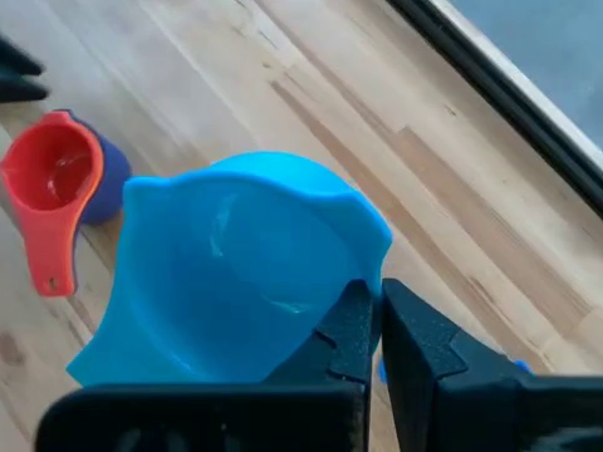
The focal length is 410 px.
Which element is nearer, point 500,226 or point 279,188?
point 279,188

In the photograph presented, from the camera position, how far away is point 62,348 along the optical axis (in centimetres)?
37.8

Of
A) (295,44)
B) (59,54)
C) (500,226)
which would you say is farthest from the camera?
(59,54)

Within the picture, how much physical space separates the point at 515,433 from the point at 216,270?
107 mm

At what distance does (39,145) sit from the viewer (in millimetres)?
354

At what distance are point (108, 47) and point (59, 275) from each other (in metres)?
0.23

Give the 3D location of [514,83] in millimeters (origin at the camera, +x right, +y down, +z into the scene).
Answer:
(189, -127, 344)

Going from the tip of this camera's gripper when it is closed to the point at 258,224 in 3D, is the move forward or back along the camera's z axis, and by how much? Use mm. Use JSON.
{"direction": "forward", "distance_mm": 19}

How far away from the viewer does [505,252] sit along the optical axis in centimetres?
33.9

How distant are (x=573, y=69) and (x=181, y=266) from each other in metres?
1.48

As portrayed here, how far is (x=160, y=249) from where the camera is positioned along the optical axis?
4.96 inches

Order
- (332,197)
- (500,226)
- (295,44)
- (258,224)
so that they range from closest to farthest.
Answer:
1. (332,197)
2. (258,224)
3. (500,226)
4. (295,44)

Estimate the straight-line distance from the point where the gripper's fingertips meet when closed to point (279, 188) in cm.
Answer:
3.9

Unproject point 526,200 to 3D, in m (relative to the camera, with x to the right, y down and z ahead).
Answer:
(0.199, -0.023, 0.342)

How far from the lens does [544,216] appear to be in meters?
0.34

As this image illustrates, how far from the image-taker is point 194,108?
397 millimetres

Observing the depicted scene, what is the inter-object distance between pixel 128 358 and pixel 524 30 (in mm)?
1504

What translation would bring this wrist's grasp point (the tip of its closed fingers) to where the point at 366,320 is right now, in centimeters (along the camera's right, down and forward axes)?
(-0.8, 0.0, -3.0)

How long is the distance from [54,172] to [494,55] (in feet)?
1.32

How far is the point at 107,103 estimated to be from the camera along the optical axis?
0.41m

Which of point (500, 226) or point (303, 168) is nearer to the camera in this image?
point (303, 168)

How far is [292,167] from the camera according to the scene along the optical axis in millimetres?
120

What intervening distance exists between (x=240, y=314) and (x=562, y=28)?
60.44 inches

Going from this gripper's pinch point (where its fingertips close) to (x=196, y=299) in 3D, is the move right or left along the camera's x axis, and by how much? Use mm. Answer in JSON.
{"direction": "left", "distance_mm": 54}

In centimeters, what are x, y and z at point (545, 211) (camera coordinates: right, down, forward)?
(21.5, -1.3, 33.9)

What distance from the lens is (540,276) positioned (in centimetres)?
33.2

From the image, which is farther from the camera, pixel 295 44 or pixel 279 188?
pixel 295 44
